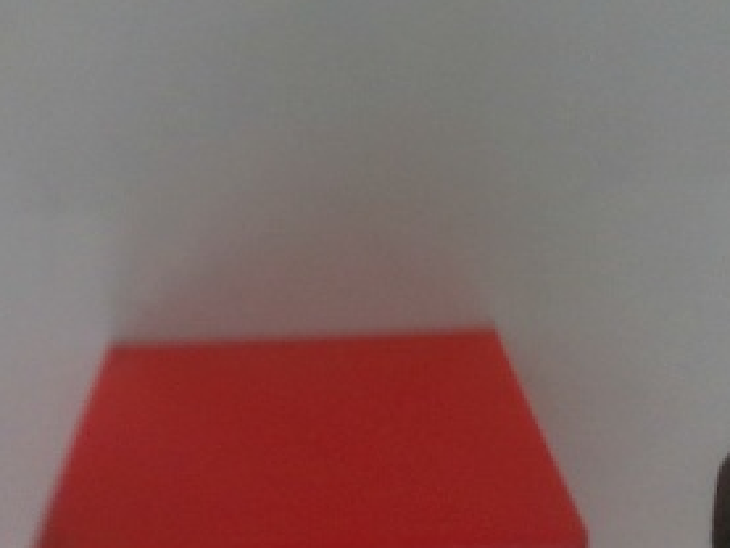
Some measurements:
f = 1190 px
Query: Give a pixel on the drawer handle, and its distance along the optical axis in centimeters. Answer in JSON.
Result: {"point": null, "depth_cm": null}
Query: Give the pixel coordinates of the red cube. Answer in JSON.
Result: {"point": [307, 515]}
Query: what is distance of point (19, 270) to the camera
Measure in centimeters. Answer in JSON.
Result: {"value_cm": 15.2}
